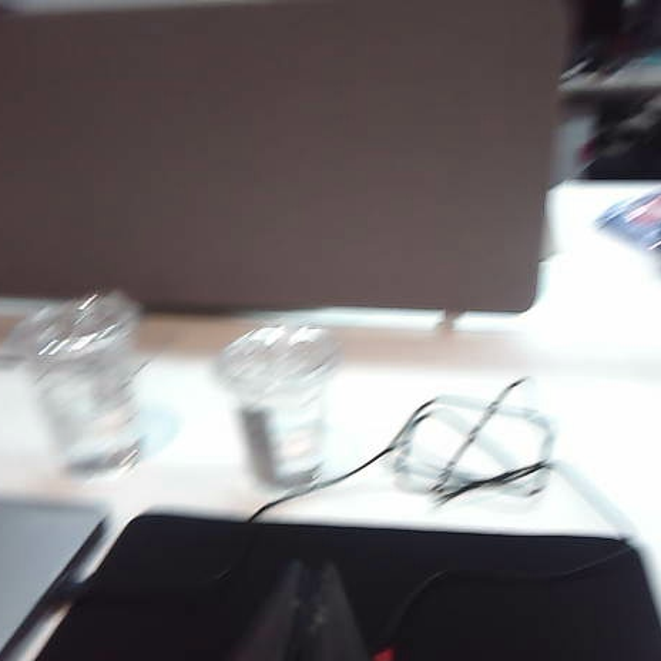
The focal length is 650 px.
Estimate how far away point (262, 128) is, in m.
0.681
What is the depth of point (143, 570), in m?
0.431
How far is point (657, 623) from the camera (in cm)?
38.1
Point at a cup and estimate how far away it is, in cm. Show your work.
Position in the image: (277, 369)
Edge pixels: (259, 476), (283, 326)
Size in the image = sqrt((283 - 259)**2 + (476 - 326)**2) = 152 px
Actual size ~ 11.7 cm
Depth = focal length * actual size / size in the image = 650 * 11.7 / 152 = 50.0 cm
